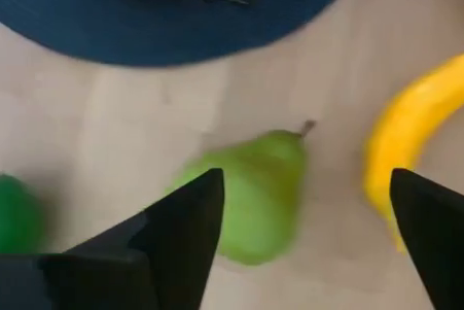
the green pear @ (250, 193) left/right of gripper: Left
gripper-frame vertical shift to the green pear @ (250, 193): Down 4 centimeters
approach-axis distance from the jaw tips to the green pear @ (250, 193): 6 centimeters
